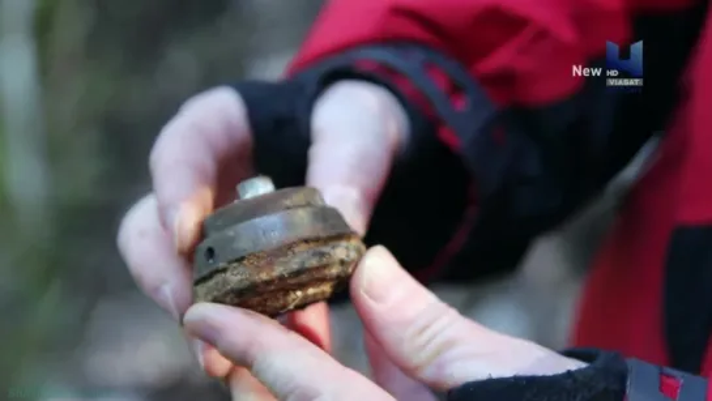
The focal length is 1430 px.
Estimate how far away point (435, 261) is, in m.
0.64
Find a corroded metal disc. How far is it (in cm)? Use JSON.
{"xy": [275, 251], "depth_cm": 44.8}
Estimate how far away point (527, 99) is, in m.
0.60
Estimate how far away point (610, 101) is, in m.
0.60
